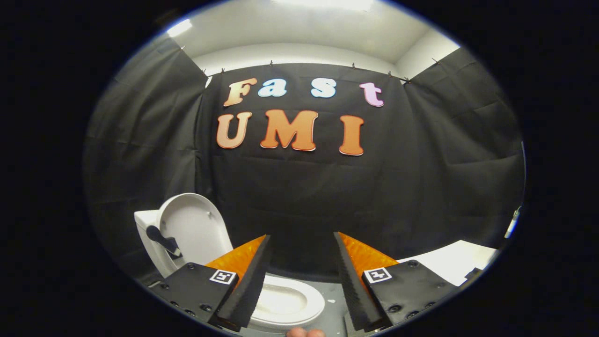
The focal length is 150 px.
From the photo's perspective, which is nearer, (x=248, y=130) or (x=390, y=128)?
(x=390, y=128)

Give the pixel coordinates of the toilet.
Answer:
[281, 302]

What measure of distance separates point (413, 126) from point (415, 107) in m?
0.22

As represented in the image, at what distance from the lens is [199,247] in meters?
0.40

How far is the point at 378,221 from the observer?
922 millimetres

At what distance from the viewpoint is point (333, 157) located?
3.236ft

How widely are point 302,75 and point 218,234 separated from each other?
1424 millimetres

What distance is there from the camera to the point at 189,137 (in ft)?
3.35

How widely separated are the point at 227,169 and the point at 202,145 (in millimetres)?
376

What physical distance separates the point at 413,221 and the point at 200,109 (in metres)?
2.12

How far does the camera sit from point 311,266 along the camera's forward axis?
3.188ft

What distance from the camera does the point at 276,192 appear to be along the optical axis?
1020mm

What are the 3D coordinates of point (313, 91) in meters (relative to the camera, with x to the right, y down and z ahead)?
(0.078, -0.754, 1.033)

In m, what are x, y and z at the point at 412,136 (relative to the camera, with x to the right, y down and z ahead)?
(0.813, -0.327, 0.910)

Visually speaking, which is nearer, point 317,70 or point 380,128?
point 380,128

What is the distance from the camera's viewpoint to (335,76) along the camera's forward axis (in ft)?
3.36

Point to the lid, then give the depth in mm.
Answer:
[194, 229], 406 mm

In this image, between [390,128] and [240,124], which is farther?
[240,124]

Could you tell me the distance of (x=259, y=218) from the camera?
1028 mm
